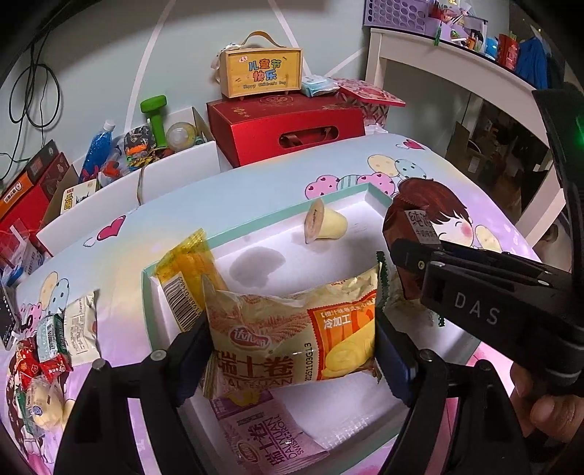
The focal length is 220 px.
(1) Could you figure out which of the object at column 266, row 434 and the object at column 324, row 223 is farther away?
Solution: The object at column 324, row 223 is further away.
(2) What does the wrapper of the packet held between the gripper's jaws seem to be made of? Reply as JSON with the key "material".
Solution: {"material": "plastic"}
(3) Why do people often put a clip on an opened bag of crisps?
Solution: It keeps air and moisture out so the crisps stay crunchy.
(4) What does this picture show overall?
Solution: A black gripper holds a shiny wrapped packet over a white bin with a few other items in it, on a table with a cartoon-patterned cover.
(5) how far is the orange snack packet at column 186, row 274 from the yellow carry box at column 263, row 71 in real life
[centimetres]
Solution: Just about 54.3 centimetres.
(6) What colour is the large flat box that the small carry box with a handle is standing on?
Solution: Red
